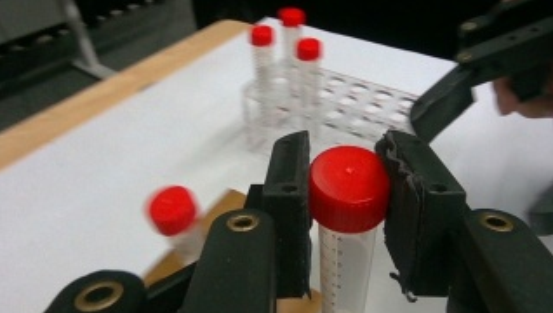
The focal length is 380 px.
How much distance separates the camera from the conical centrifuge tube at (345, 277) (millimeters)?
The estimated depth of the conical centrifuge tube at (345, 277) from the camera is 101 millimeters.
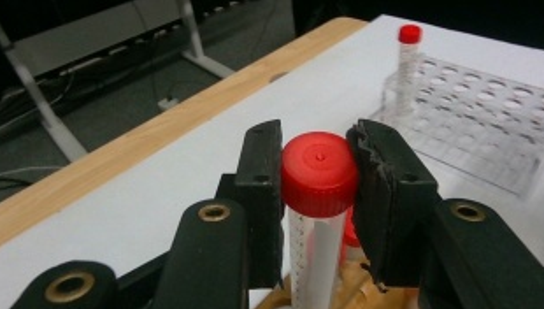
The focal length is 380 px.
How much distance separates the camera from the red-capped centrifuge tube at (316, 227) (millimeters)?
The estimated depth of the red-capped centrifuge tube at (316, 227) from the camera is 92 millimeters.
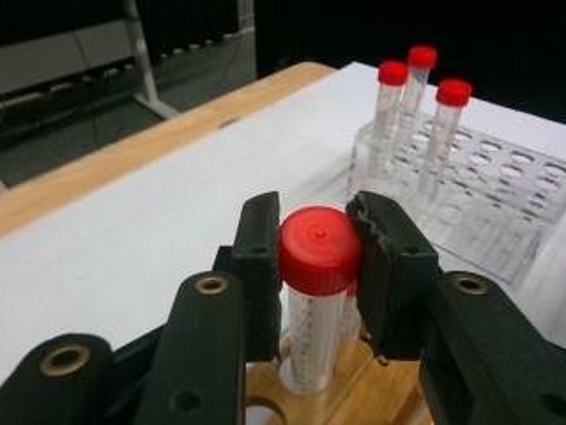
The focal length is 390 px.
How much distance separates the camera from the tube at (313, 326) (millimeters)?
The estimated depth of the tube at (313, 326) from the camera is 99 millimeters.
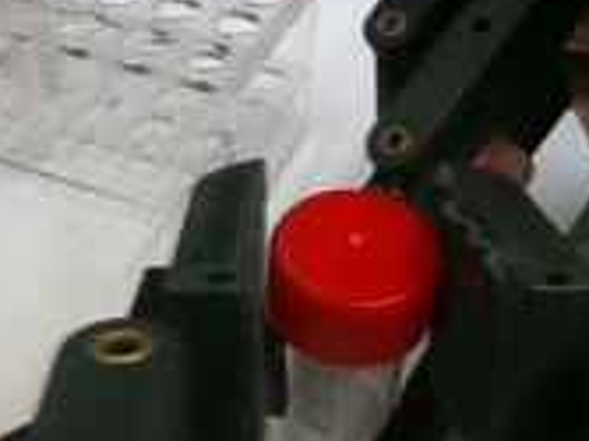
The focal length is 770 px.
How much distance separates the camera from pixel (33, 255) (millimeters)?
The estimated depth of pixel (33, 255) from the camera is 280 millimeters.
